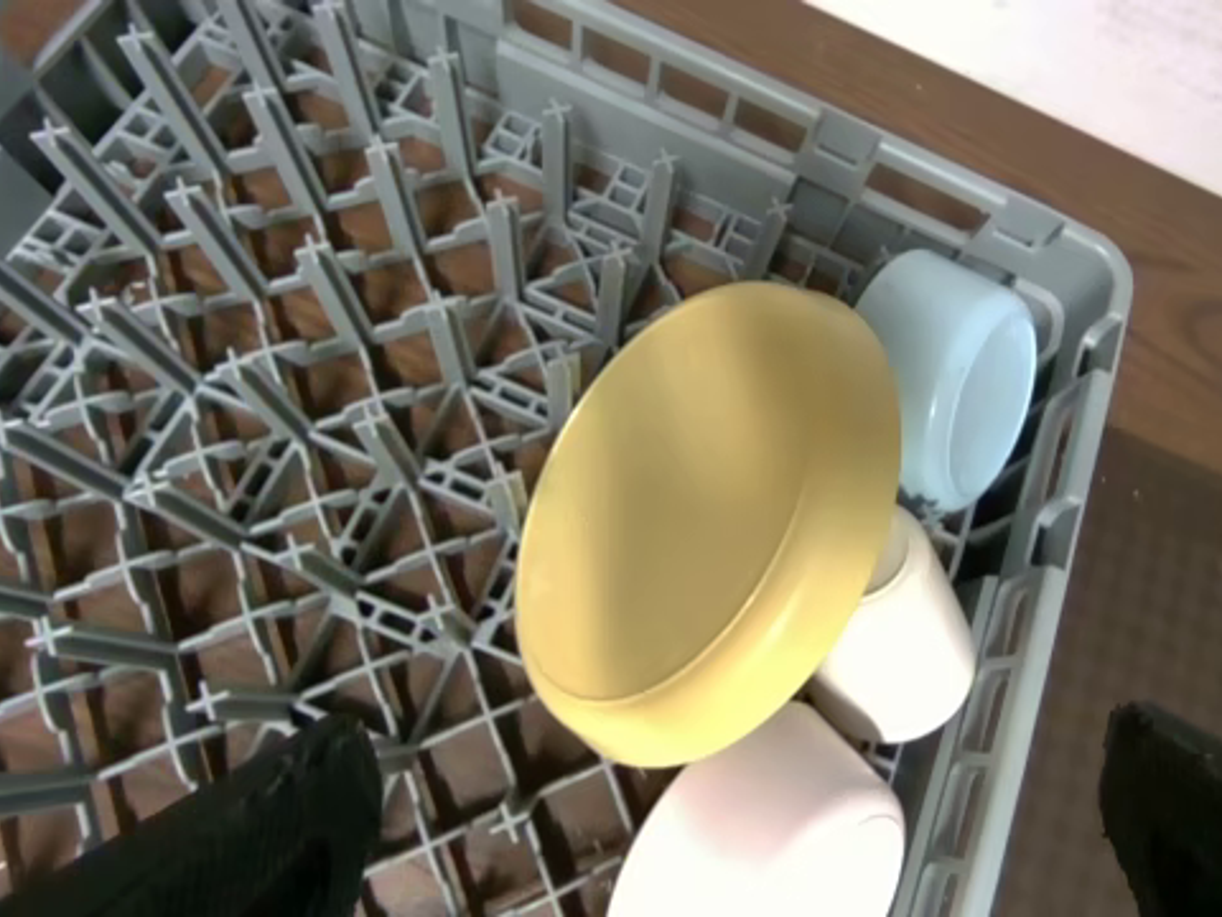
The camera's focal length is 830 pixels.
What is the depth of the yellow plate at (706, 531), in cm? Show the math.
Actual size ≈ 16.5 cm
Edge pixels: (596, 745), (820, 296)
Size in the image = √((820 - 596)² + (745 - 296)²) = 502 px
Depth = focal length × actual size / size in the image = 830 × 16.5 / 502 = 27.3 cm
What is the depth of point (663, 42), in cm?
36.9
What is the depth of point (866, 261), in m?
0.451
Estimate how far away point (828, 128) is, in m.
0.384
